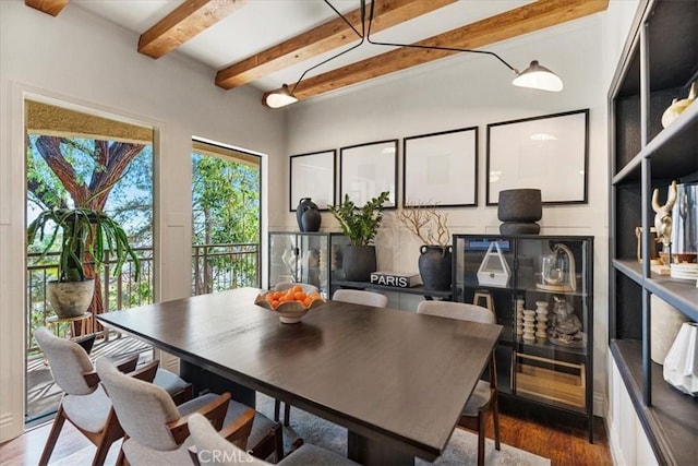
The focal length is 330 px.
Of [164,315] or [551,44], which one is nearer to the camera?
[164,315]

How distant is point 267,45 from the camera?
2836 millimetres

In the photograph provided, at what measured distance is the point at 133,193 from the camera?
3.42 m

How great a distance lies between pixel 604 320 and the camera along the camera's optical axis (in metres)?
2.37

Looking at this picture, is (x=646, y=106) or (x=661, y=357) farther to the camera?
(x=661, y=357)

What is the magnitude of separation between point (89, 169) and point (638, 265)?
482cm

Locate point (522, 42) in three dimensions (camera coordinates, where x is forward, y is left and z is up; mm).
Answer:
(2699, -1412, 1549)

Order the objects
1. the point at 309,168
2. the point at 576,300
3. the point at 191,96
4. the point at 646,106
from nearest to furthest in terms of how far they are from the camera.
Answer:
the point at 646,106, the point at 576,300, the point at 191,96, the point at 309,168

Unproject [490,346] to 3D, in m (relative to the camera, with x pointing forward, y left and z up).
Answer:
(1.43, -0.61, -0.49)

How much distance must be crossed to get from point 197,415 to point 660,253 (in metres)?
1.93

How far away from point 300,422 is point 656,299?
216 centimetres

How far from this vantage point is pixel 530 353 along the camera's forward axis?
2414 millimetres

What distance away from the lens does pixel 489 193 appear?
9.26 ft

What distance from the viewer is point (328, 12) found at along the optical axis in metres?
2.39

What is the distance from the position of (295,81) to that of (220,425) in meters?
3.29

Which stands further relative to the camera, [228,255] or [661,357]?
[228,255]

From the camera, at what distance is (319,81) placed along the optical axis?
3324 mm

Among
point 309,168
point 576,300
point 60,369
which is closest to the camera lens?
point 60,369

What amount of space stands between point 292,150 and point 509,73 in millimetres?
2472

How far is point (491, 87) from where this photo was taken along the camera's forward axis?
9.29 ft

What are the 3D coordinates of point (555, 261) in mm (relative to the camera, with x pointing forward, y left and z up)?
(2396, -1489, -204)

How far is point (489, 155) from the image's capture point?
2.82 m

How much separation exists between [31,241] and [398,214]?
288 cm
